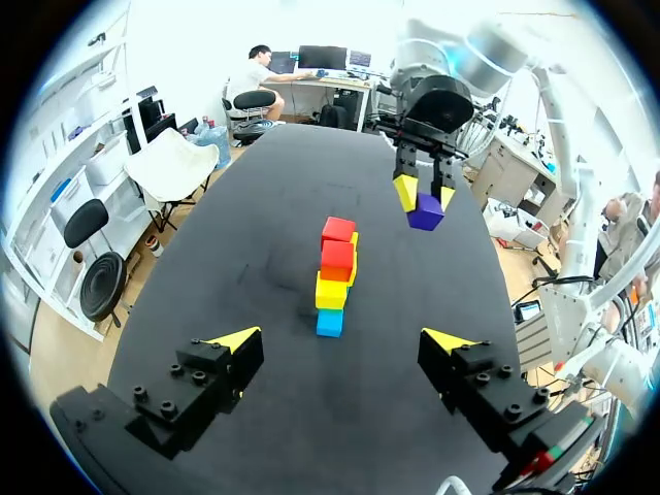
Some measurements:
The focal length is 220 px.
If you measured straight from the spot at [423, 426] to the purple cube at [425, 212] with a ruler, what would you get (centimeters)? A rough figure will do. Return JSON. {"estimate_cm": 27}
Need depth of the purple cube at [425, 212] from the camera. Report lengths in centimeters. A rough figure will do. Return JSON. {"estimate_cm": 22}
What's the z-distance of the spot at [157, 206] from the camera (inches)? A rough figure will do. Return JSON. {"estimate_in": 35}
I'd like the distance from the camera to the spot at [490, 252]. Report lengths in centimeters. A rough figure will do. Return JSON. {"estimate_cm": 41}
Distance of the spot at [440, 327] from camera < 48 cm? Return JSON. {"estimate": true}
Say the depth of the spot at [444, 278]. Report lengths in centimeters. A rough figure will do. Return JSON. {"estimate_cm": 35}
